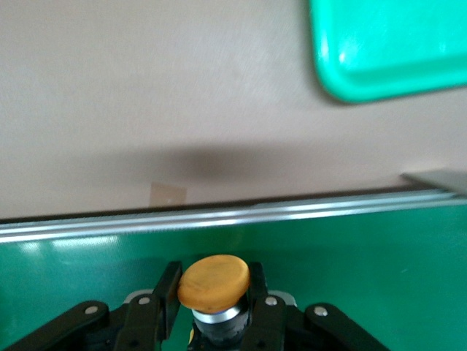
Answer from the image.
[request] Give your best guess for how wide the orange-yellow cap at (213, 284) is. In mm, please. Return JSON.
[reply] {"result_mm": 35}
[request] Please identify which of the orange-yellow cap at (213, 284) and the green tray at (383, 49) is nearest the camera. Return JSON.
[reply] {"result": "orange-yellow cap"}
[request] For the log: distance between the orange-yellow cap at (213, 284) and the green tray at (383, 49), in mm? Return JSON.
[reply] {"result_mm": 201}
